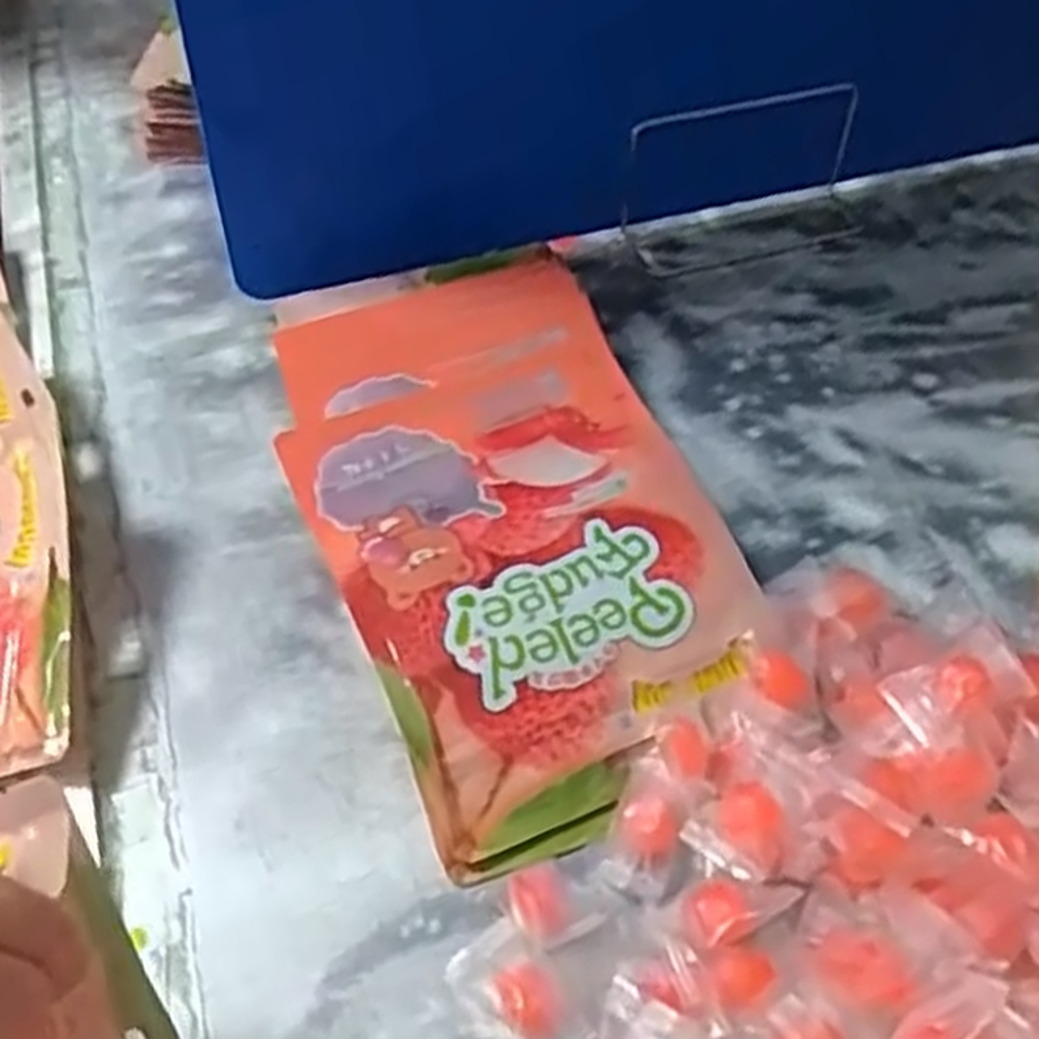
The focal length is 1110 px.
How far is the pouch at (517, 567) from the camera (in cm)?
49.8
